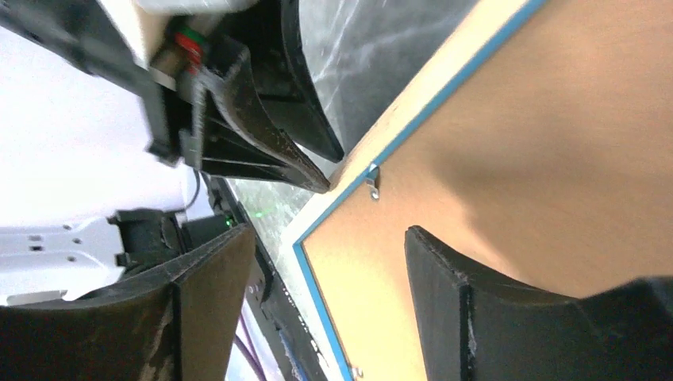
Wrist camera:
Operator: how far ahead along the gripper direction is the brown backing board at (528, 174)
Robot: 0.012 meters.
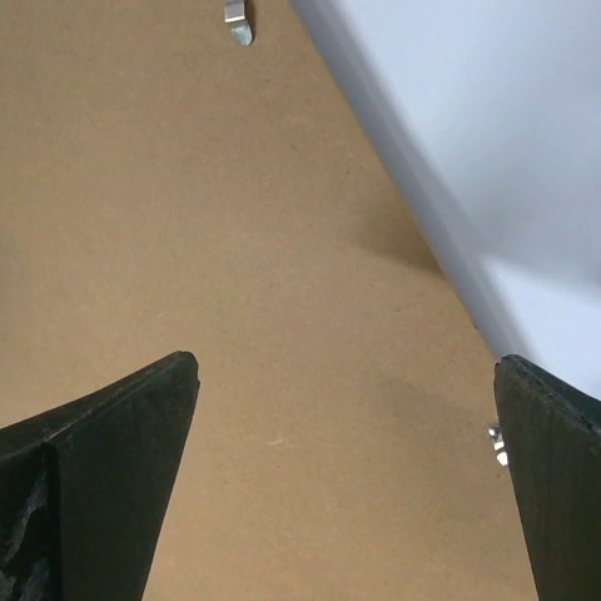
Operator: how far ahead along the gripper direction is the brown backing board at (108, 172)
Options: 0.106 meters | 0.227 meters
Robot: 0.106 meters
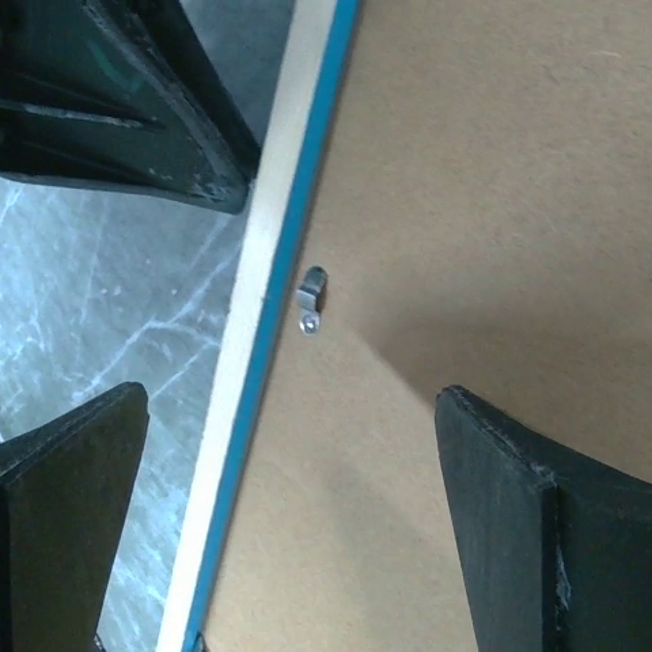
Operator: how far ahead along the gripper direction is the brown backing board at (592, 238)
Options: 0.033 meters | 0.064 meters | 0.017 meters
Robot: 0.017 meters
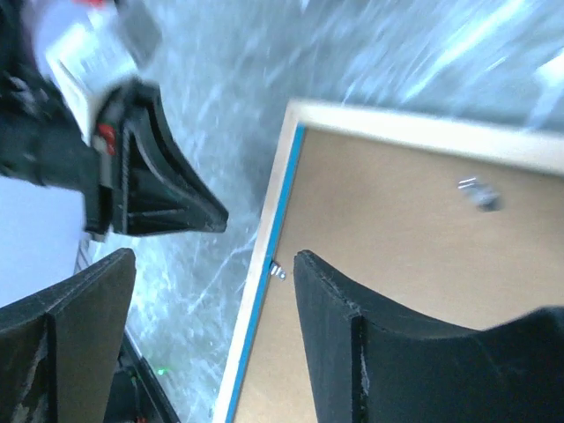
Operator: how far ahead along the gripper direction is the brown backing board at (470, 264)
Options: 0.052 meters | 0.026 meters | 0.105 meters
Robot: 0.026 meters
